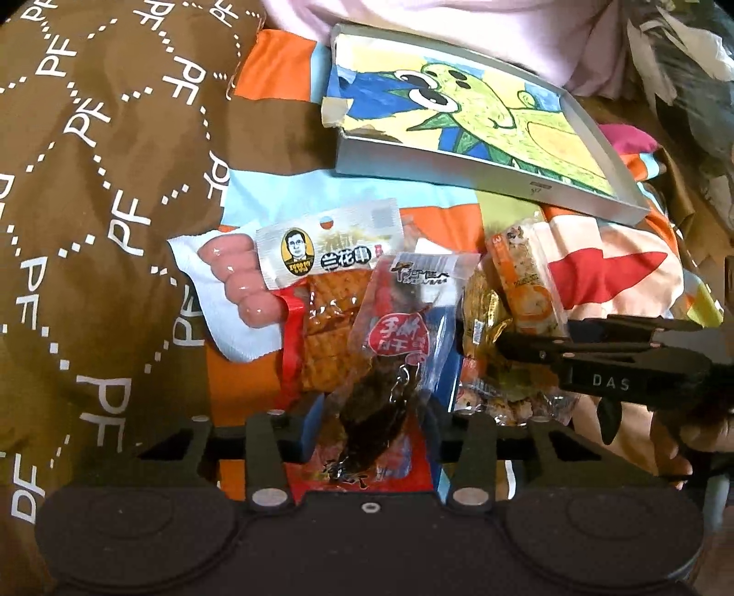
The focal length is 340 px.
(1) Judging by the image, how wide do you think the red label at [396, 333] is, in cm? Tell me briefly.
Solution: It's about 2 cm across.
(2) For the cartoon-painted tray and the red label at [396, 333], which is farther from the camera? Tell me briefly.
Solution: The cartoon-painted tray, it's more distant.
(3) What's the as-the-crow-flies distance from the cartoon-painted tray at [416, 108] to the red label at [396, 333], in cm? Tell me briefly.
Solution: ~25 cm
(4) What size is the red label at [396, 333] along its longest edge, in cm? Tell me briefly.
Solution: close to 3 cm
